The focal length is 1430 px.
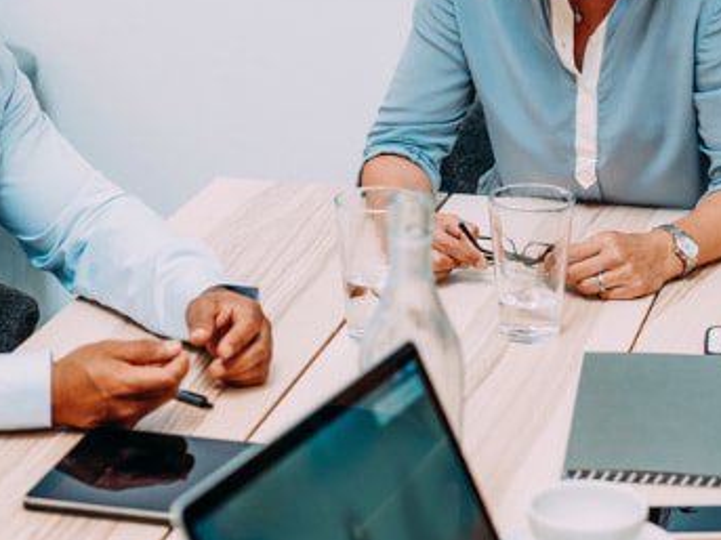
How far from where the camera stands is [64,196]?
2.06 m

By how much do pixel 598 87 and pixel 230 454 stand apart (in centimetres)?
104

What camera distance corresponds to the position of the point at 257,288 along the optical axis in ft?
6.03

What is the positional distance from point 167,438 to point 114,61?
210 centimetres

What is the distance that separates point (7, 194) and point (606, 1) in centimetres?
95

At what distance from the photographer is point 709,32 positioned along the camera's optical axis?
2129mm

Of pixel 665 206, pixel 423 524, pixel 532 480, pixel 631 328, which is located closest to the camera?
pixel 423 524

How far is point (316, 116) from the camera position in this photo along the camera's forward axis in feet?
11.1

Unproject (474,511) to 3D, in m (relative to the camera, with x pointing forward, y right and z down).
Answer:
(1.14, 0.09, 0.19)

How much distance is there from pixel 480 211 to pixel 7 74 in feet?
2.36

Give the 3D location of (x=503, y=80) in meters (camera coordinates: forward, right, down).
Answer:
(2.29, 0.23, -0.31)

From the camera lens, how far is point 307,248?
6.56 feet

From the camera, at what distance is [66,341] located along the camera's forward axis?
1732 mm

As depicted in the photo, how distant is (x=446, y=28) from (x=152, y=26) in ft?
4.19

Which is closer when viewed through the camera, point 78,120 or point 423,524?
point 423,524

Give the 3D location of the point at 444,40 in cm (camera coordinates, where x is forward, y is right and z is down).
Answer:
(231, 14, -37)

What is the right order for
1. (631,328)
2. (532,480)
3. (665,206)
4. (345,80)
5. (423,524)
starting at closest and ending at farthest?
(423,524), (532,480), (631,328), (665,206), (345,80)

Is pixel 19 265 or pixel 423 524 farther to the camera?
pixel 19 265

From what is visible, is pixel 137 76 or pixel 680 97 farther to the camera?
pixel 137 76

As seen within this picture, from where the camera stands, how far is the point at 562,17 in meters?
2.22

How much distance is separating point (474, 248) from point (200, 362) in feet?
1.37

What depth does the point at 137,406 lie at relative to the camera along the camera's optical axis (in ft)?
4.94

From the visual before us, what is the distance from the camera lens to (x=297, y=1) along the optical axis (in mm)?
3279
